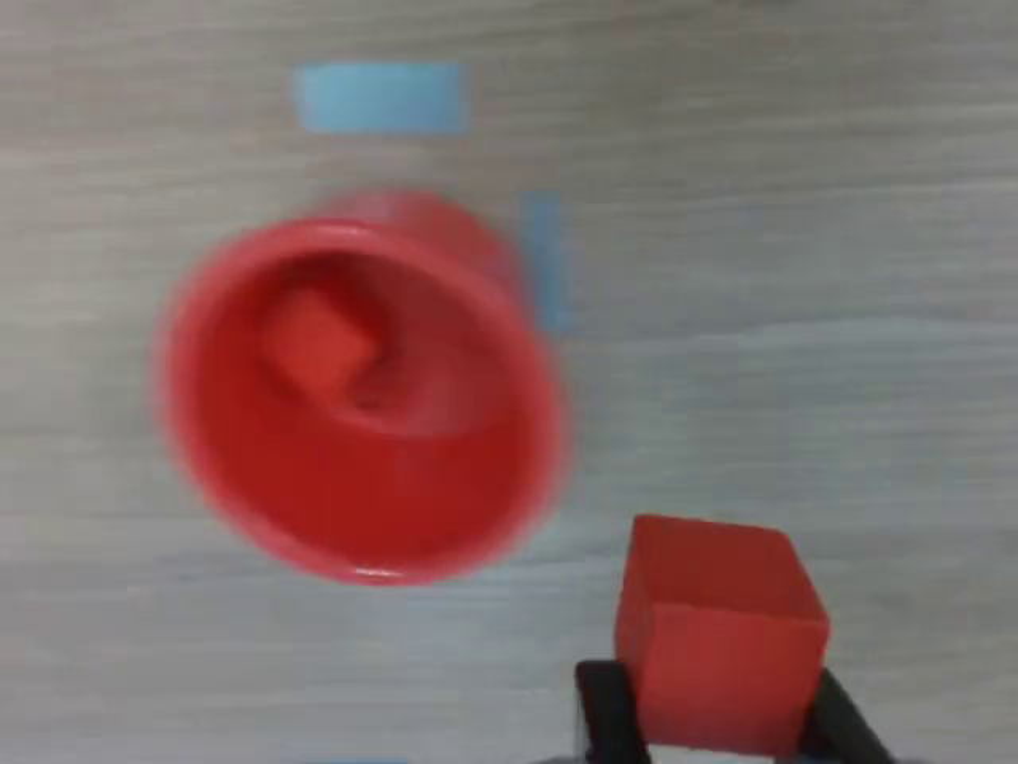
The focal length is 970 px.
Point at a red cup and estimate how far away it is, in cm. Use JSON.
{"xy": [361, 401], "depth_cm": 29.8}
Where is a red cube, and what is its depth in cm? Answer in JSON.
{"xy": [722, 627], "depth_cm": 13.6}
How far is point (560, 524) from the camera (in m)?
0.325
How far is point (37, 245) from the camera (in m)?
0.294
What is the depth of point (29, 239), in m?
0.294
